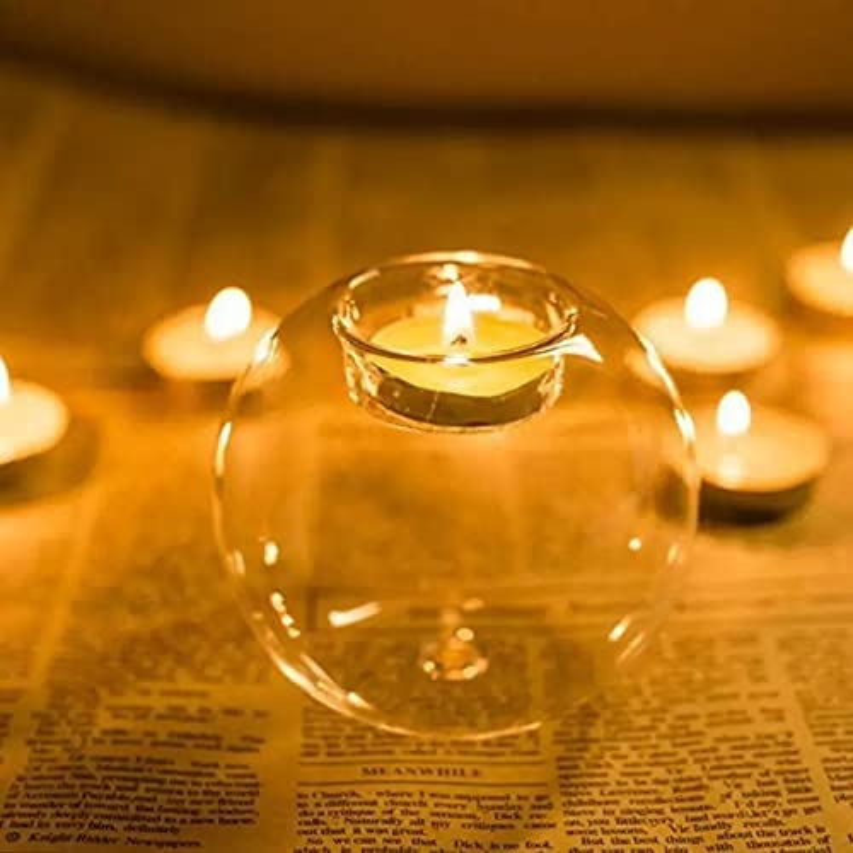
Q1. I'm trying to tell which is farther from the camera, the lit tealight candle at (463,347) or the background tealight candle at (708,331).
A1. the background tealight candle

Q2. Bigger in real life: the lit tealight candle at (463,347) or the glowing flame at (458,318)?
A2. the lit tealight candle

Q3. Estimate the physical length of the background tealight candle at (708,331) from the picture.
A3. ~1.5 inches

